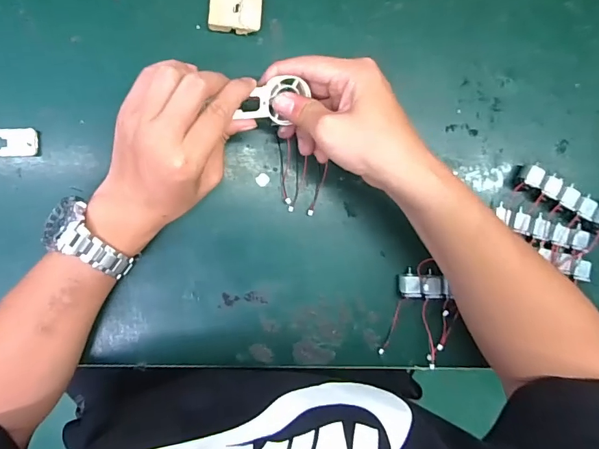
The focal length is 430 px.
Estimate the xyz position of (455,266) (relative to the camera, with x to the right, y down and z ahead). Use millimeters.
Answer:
(123, 33, 372)

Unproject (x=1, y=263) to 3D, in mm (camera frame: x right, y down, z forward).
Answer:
(-280, 37, 372)

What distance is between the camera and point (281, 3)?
0.402m

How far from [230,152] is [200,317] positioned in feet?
0.526

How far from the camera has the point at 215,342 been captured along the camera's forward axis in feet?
1.351

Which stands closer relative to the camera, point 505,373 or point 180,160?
point 180,160

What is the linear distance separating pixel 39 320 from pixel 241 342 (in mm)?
180

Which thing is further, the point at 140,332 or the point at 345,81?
the point at 140,332

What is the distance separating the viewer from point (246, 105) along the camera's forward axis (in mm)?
338

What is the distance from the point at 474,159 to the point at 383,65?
12.7cm

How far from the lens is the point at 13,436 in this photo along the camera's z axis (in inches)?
13.22

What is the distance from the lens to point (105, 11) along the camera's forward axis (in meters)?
0.371

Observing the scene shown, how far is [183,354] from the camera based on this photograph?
1.335ft

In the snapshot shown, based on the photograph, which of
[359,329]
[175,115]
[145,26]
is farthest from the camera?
[359,329]

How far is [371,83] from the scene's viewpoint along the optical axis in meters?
0.323

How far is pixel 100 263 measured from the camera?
326mm

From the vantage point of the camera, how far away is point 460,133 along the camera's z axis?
441mm

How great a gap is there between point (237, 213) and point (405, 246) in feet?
0.546

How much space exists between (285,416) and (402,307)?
166 millimetres

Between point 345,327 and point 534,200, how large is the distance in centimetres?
21.7

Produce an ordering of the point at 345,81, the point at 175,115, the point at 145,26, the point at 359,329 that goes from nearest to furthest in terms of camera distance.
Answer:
the point at 175,115 → the point at 345,81 → the point at 145,26 → the point at 359,329

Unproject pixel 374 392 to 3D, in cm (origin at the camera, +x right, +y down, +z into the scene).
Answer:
(5.7, 13.3, 36.2)
